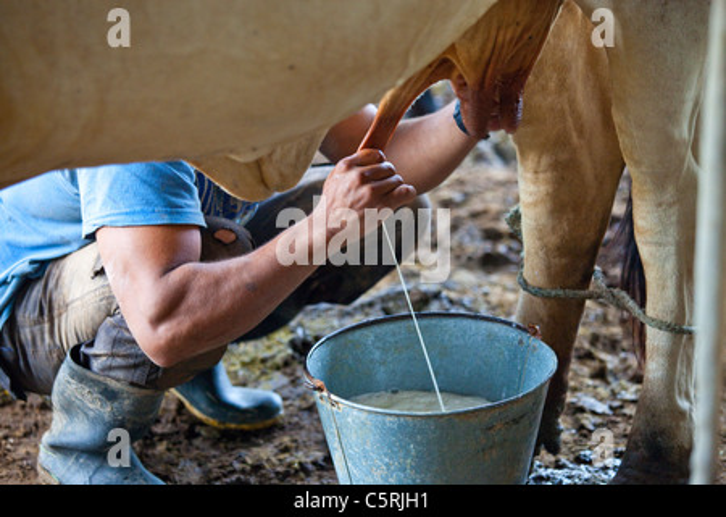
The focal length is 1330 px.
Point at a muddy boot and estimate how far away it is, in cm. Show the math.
Position in the image: (94, 428)
Endpoints: (78, 348), (91, 483)
Apparent size = √((91 - 78)² + (483 - 348)²) = 136 px
Physical size ≈ 18.0 cm
Distance = focal length × physical size / apparent size = 1330 × 18.0 / 136 = 176.0 cm
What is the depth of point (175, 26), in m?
1.210
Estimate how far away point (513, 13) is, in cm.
146.7
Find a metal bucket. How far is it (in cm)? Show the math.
Position in the image: (433, 435)
Endpoints: (317, 403), (546, 393)
Apparent size = √((546 - 317)² + (403 - 393)²) = 229 px
Physical size ≈ 27.3 cm
Distance = focal length × physical size / apparent size = 1330 × 27.3 / 229 = 158.6 cm
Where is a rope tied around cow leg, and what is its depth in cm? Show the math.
Position in the image: (594, 290)
Endpoints: (505, 220), (694, 333)
Apparent size = √((694 - 505)² + (333 - 220)²) = 220 px
Physical size ≈ 28.6 cm
Distance = focal length × physical size / apparent size = 1330 × 28.6 / 220 = 172.9 cm
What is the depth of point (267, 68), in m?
1.241
